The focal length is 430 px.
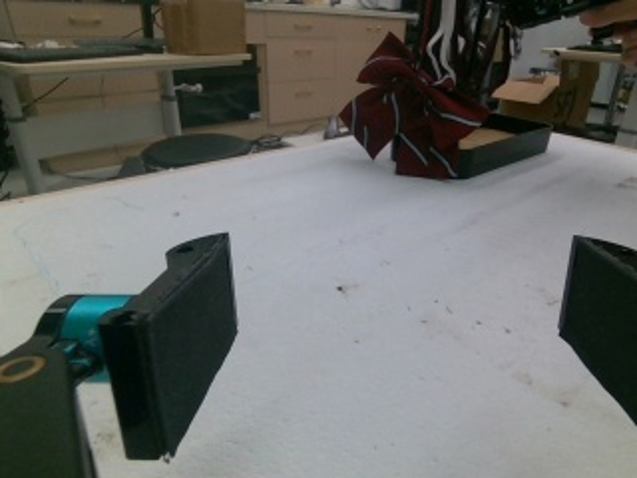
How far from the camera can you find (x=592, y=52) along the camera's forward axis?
174.2 cm

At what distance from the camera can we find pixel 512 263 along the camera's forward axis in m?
0.26

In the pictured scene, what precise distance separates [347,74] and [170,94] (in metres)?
1.59

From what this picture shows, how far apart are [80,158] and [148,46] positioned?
99.8cm

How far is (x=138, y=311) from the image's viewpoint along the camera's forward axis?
0.07 meters

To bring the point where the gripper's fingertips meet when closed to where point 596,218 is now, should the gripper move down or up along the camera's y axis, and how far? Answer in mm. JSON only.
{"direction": "up", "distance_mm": 24}

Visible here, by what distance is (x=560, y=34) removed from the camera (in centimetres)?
290.4

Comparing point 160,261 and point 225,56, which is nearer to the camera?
point 160,261

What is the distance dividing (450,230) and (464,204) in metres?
0.06

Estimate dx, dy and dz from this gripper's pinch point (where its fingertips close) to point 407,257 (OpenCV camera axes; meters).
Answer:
(0.036, 0.004, 0.157)

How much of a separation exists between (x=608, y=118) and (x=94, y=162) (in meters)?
2.69

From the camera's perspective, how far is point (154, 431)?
70 millimetres

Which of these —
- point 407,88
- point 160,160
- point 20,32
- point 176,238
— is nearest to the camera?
point 176,238

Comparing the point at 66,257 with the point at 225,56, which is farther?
the point at 225,56

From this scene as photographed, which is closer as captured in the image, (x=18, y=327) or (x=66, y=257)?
(x=18, y=327)

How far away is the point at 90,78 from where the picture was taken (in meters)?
1.97

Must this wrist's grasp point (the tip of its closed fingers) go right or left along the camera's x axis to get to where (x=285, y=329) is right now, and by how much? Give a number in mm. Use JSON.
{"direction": "left", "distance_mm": 35}

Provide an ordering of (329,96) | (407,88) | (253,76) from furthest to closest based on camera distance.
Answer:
(329,96), (253,76), (407,88)

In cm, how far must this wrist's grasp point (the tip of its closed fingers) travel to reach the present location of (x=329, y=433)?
7.8

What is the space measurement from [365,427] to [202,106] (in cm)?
269.9

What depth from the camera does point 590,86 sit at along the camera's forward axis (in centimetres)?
207.6

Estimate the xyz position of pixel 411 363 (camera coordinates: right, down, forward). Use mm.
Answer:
(41, 54, 186)

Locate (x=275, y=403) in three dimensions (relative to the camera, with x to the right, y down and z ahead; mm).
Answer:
(-16, 63, 169)

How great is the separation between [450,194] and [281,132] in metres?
2.70

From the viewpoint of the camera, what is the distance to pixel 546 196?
0.37m

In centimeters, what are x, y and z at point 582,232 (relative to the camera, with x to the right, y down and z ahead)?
(19.5, -0.5, 30.1)

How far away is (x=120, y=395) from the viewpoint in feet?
0.23
